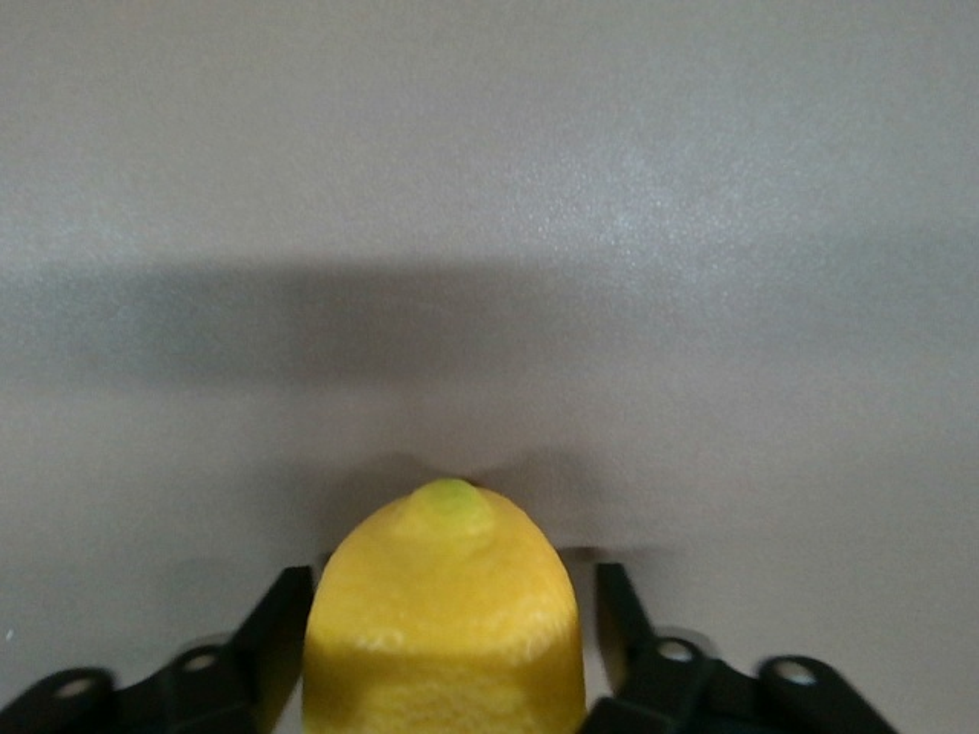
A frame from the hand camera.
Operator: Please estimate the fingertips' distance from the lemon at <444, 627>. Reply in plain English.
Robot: Straight-line range from the fingertips to the lemon at <444, 627>: 2.0 inches.
